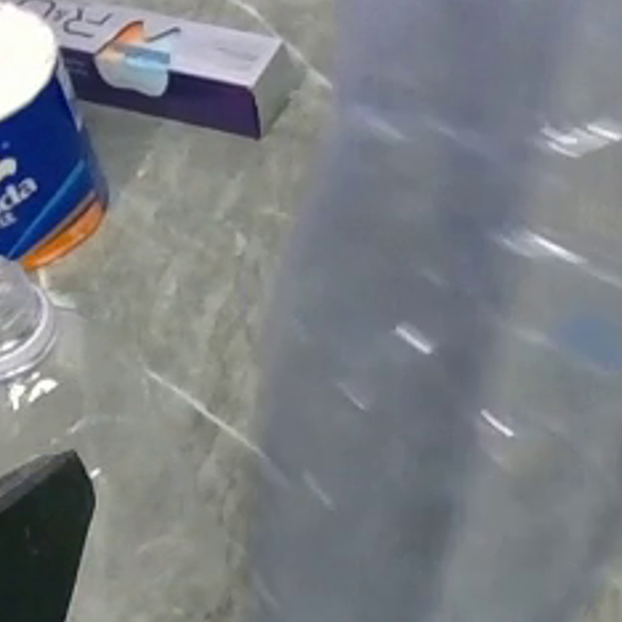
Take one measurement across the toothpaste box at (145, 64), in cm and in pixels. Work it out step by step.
Physical span ≈ 6.0 cm
Edge pixels: (136, 110), (156, 14)
Span in the image = sqrt((156 - 136)^2 + (110 - 14)^2) = 98 px
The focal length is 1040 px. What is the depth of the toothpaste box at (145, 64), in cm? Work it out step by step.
Distance from the camera = focal length * physical span / span in the image = 1040 * 6.0 / 98 = 63.7 cm
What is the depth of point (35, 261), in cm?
56.9
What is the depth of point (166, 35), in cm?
62.5
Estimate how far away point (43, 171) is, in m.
0.534
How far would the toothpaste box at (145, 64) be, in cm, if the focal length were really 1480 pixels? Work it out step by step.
Distance from the camera = focal length * physical span / span in the image = 1480 * 6.0 / 98 = 90.6 cm
